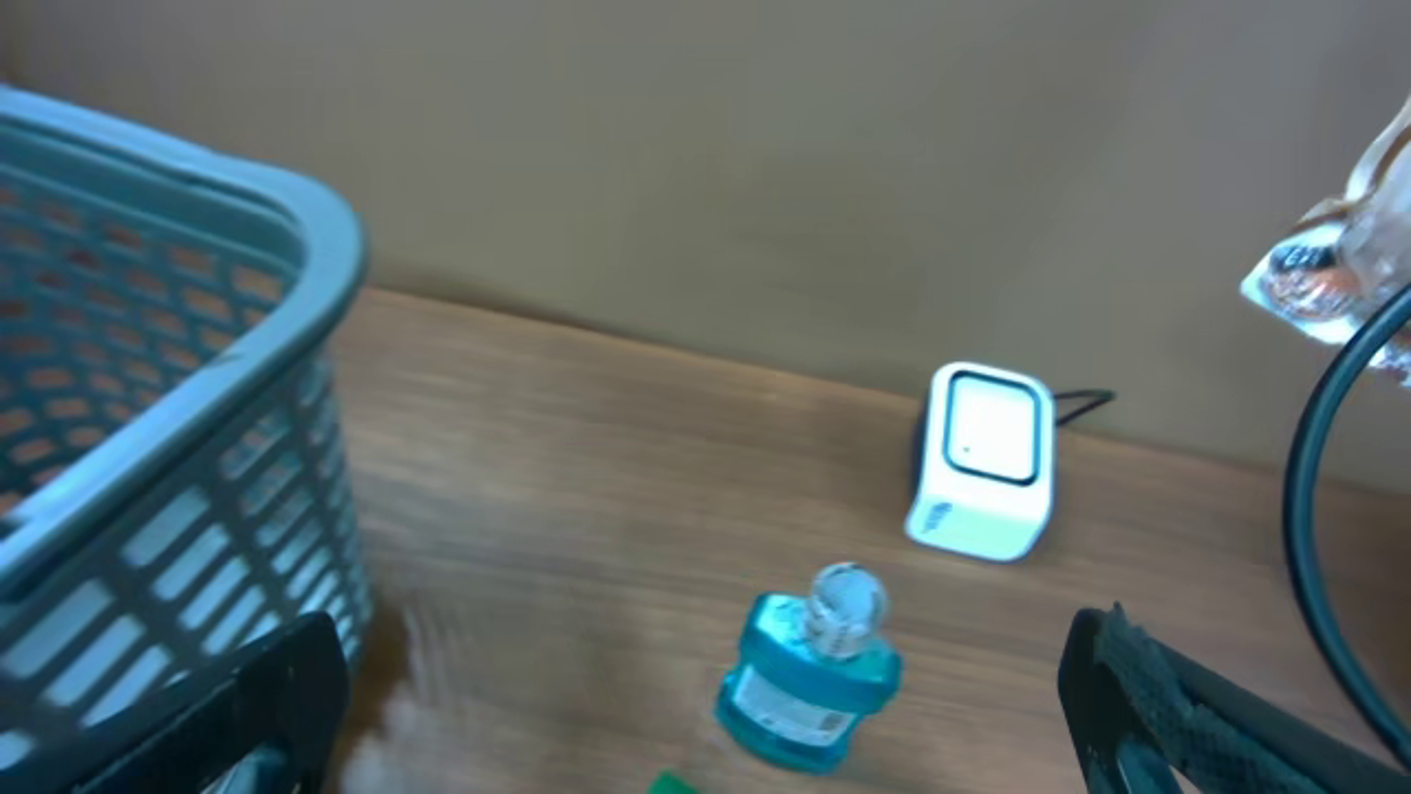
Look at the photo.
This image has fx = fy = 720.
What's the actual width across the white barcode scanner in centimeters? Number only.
9.5
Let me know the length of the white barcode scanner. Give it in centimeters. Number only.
14.0
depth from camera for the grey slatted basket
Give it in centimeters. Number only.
31.2
